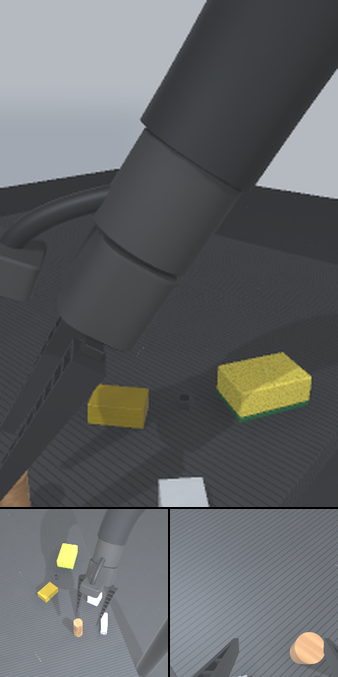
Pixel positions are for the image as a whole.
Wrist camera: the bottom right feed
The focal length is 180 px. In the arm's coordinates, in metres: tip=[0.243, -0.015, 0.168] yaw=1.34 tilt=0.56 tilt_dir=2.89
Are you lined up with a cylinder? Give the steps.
Cylinder: pixel (307, 649)
Where the gripper would land: (280, 653)
Offset right in the picture ~ 0.025 m
Offset up in the picture ~ 0.000 m
Picture right, in the arm's axes = (cos(yaw), sin(yaw)) = (cos(1.34), sin(1.34)) = (0.229, 0.973)
Picture up, in the arm's axes = (-sin(yaw), cos(yaw)) = (-0.973, 0.229)
Move = offset right * picture right + offset up * picture up = 0.025 * (0.229, 0.973) + 0.000 * (-0.973, 0.229) = (0.006, 0.024) m
New position = tip + move = (0.243, -0.015) + (0.006, 0.024) = (0.249, 0.009) m
Distance to move = sqrt(0.006**2 + 0.024**2) = 0.025 m
Lined up (within 0.02 m)? 0.025 >= 0.02, so no
